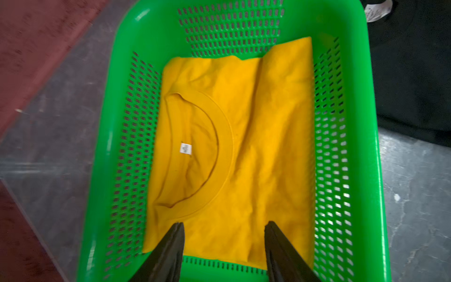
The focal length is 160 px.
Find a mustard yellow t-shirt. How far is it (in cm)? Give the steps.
Location: (237, 107)
Opposite edges: (154, 151), (313, 153)
Size in the image = sqrt((313 - 154)**2 + (153 - 151)**2) = 159 px
True size ~ 21.6 cm
Depth = focal length * true size / size in the image = 160 * 21.6 / 159 = 21.7 cm
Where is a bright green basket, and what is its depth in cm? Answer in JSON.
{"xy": [165, 29], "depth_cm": 22.3}
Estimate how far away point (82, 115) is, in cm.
30.1
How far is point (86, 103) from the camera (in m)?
0.30
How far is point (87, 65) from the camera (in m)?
0.32
